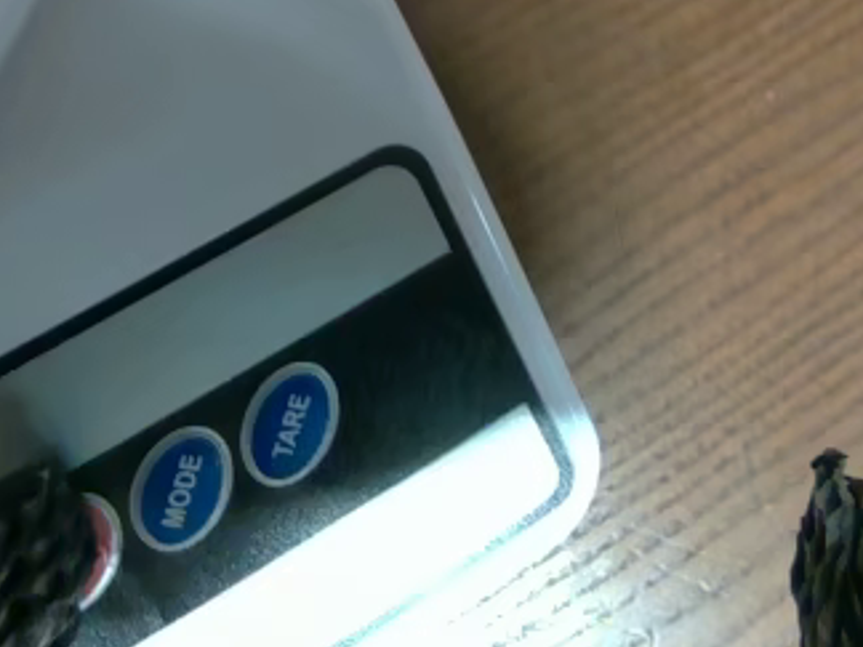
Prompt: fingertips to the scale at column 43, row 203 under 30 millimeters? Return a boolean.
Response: False

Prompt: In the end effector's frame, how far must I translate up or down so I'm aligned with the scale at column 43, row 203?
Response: 35 millimeters up

